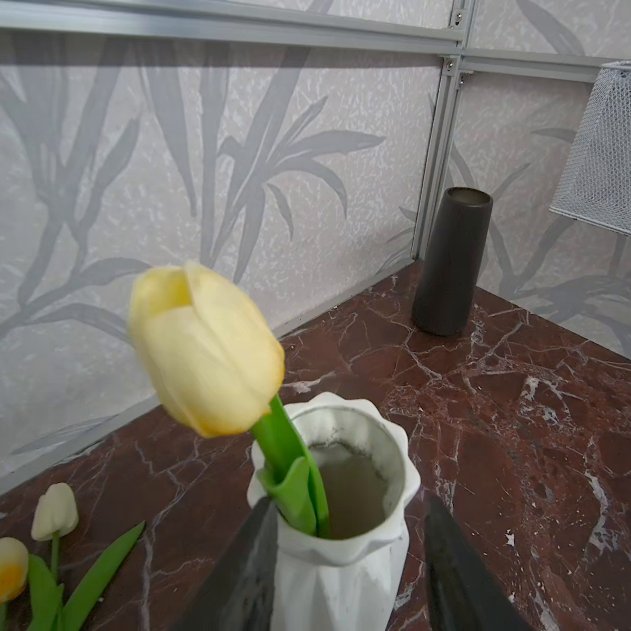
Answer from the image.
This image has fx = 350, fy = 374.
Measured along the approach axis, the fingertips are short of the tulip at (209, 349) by 8 millimeters.
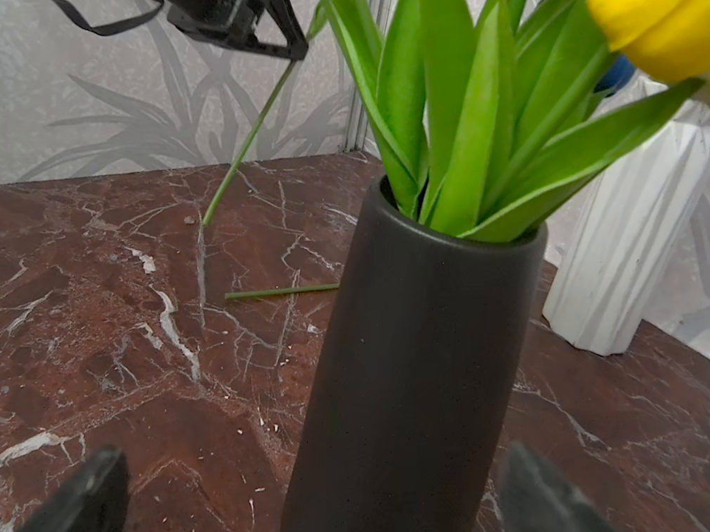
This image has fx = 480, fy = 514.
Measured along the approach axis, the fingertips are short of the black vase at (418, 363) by 67 millimeters.
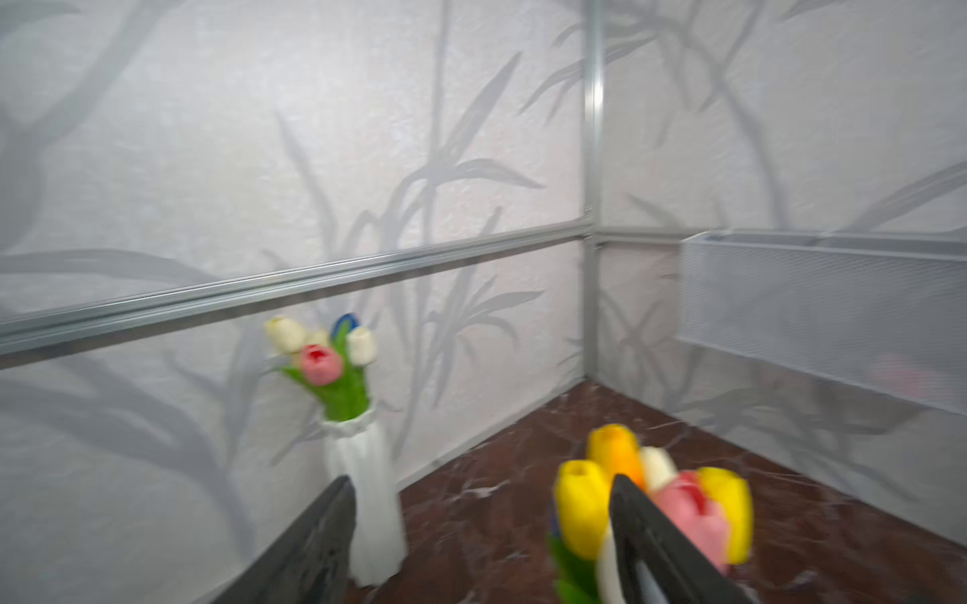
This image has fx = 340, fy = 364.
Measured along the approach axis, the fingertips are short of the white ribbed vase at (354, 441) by 236 millimeters.
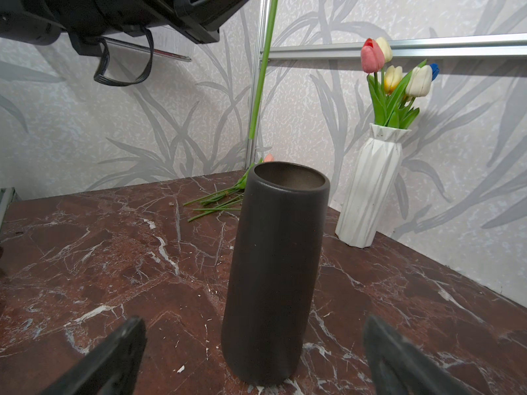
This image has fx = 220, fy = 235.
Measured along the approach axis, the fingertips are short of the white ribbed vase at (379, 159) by 345 millimeters.
